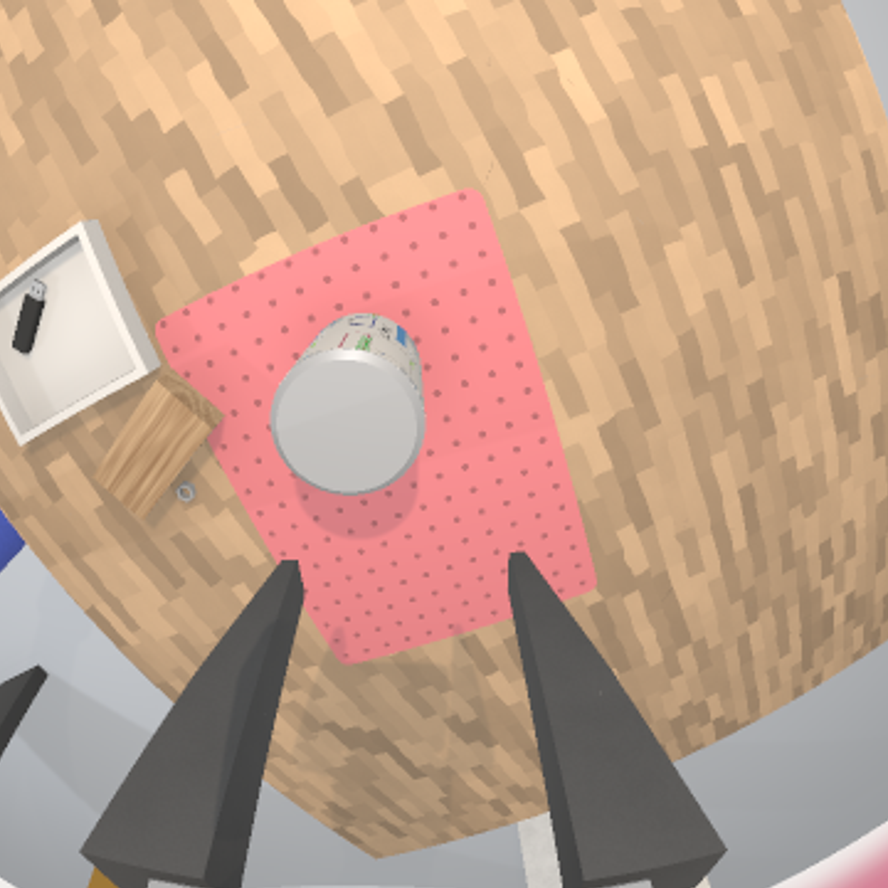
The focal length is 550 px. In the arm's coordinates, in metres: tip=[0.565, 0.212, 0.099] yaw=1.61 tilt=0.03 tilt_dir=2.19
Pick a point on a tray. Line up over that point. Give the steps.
Tray: pixel (62, 334)
Where the gripper would land: (405, 441)
Offset right in the picture ≈ -0.245 m
Offset up in the picture ≈ 0.057 m
Picture right, in the arm's axes = (cos(yaw), sin(yaw)) = (cos(1.61), sin(1.61)) = (-0.039, 0.999)
Picture up, in the arm's axes = (-sin(yaw), cos(yaw)) = (-0.999, -0.039)
Move = offset right × picture right + offset up × picture up = -0.245 × (-0.039, 0.999) + 0.057 × (-0.999, -0.039) = (-0.047, -0.247) m
Target = tip + move = (0.565, 0.212) + (-0.047, -0.247) = (0.518, -0.035) m
Length of the move = √((-0.047)² + (-0.247)²) = 0.251 m
Lined up before the move (within 0.02 m)? 0.251 ≥ 0.02, so no
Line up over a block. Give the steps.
Block: pixel (156, 442)
Where the gripper would land: (405, 441)
Offset right in the picture ≈ -0.170 m
Offset up in the picture ≈ -0.023 m
Picture right, in the arm's axes = (cos(yaw), sin(yaw)) = (cos(1.61), sin(1.61)) = (-0.039, 0.999)
Picture up, in the arm's axes = (-sin(yaw), cos(yaw)) = (-0.999, -0.039)
Move = offset right × picture right + offset up × picture up = -0.170 × (-0.039, 0.999) + (-0.023) × (-0.999, -0.039) = (0.030, -0.169) m
Target = tip + move = (0.565, 0.212) + (0.030, -0.169) = (0.595, 0.043) m
Length of the move = √(0.030² + (-0.169)²) = 0.172 m
Lined up before the move (within 0.02 m)? 0.172 ≥ 0.02, so no
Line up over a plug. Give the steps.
Plug: pixel (30, 316)
Where the gripper would land: (405, 441)
Offset right in the picture ≈ -0.265 m
Offset up in the picture ≈ 0.074 m
Picture right, in the arm's axes = (cos(yaw), sin(yaw)) = (cos(1.61), sin(1.61)) = (-0.039, 0.999)
Picture up, in the arm's axes = (-sin(yaw), cos(yaw)) = (-0.999, -0.039)
Move = offset right × picture right + offset up × picture up = -0.265 × (-0.039, 0.999) + 0.074 × (-0.999, -0.039) = (-0.064, -0.268) m
Target = tip + move = (0.565, 0.212) + (-0.064, -0.268) = (0.501, -0.056) m
Length of the move = √((-0.064)² + (-0.268)²) = 0.276 m
Lined up before the move (within 0.02 m)? 0.276 ≥ 0.02, so no
